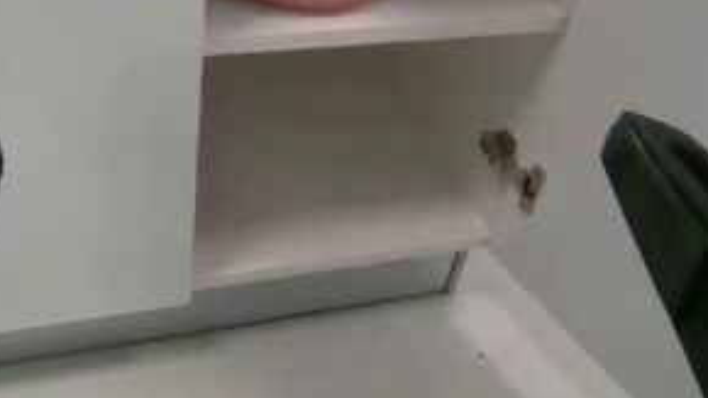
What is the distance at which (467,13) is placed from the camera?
755 mm

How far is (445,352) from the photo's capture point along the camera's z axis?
942 mm

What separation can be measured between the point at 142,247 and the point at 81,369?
0.632ft

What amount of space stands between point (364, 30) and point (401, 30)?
37mm

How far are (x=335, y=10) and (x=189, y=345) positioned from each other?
15.84 inches

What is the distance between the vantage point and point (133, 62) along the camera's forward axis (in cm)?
60.6

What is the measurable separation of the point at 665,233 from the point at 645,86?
0.648 meters

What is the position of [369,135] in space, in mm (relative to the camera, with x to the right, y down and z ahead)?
(16, -78, 1020)

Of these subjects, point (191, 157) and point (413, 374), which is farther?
point (413, 374)

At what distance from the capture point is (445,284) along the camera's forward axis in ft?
3.321

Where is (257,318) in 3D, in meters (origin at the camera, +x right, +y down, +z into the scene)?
(-0.113, 0.140, 0.920)

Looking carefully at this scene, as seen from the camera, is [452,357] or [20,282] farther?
[452,357]

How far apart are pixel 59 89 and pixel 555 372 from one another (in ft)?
2.110

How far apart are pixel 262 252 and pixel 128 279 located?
0.521 ft

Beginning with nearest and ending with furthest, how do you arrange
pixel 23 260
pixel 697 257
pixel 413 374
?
pixel 697 257, pixel 23 260, pixel 413 374

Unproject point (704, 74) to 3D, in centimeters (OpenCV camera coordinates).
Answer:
(27.4, -9.8, 67.3)

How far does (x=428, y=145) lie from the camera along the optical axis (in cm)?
102.6

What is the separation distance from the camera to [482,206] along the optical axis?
94.6cm

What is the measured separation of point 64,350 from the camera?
32.86 inches

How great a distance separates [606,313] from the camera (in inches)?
32.15

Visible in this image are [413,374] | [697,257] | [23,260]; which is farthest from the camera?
[413,374]

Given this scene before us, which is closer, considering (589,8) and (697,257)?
(697,257)

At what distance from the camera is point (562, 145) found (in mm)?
820
